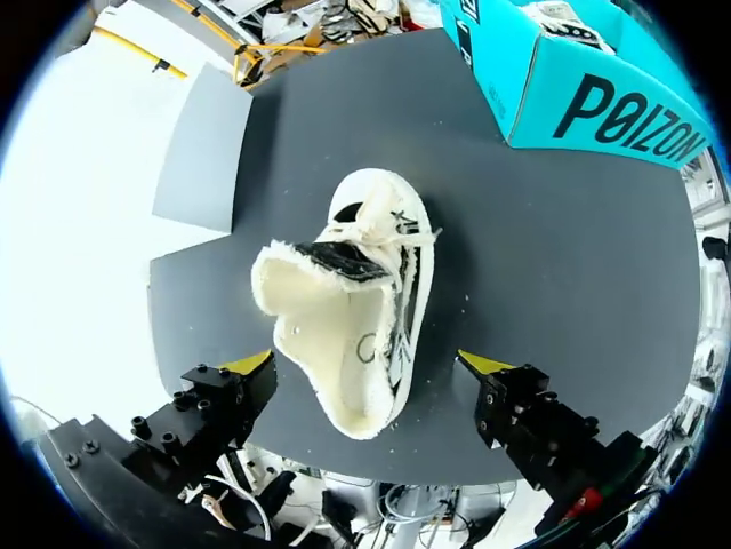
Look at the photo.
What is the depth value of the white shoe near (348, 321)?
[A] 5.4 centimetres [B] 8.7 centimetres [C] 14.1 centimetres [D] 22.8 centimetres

[D] 22.8 centimetres

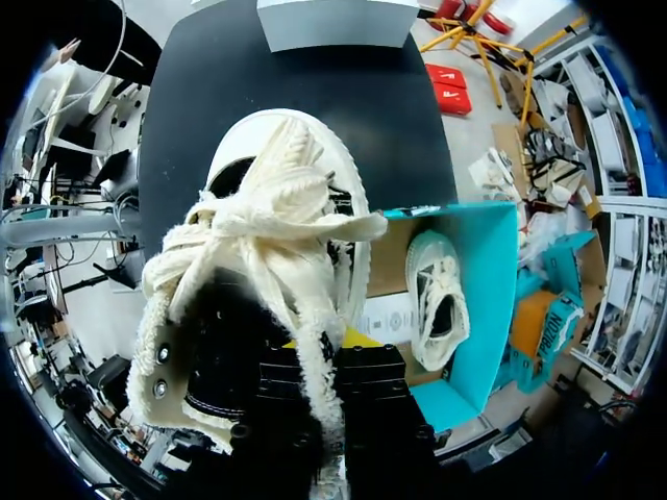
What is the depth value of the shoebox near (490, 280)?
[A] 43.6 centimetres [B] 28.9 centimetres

[B] 28.9 centimetres

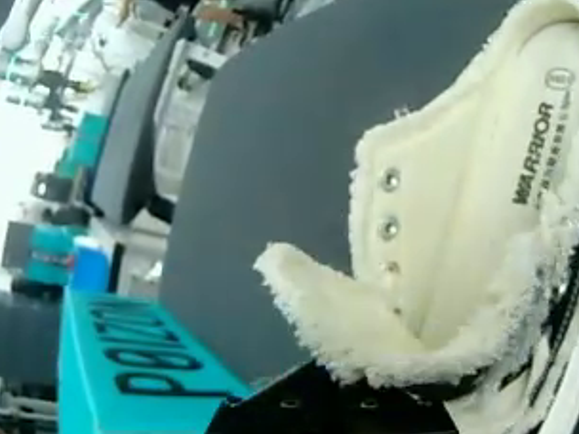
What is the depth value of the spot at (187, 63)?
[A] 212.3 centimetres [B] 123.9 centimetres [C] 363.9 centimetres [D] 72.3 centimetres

[B] 123.9 centimetres

